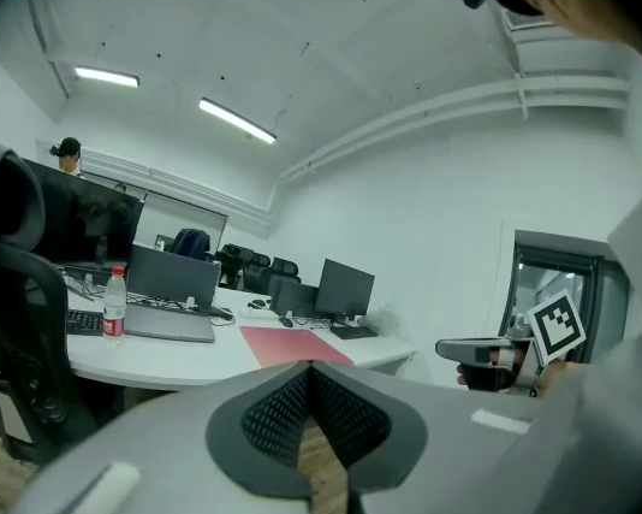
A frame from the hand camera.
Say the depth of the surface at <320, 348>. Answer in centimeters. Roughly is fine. Roughly 82 cm
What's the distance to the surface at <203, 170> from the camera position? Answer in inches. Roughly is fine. Roughly 113 in
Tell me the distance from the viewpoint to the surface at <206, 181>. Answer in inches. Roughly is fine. Roughly 115 in
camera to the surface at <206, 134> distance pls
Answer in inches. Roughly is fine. Roughly 109 in
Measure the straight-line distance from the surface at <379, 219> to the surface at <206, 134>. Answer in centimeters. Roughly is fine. Roughly 352 cm
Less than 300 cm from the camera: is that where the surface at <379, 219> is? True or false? True
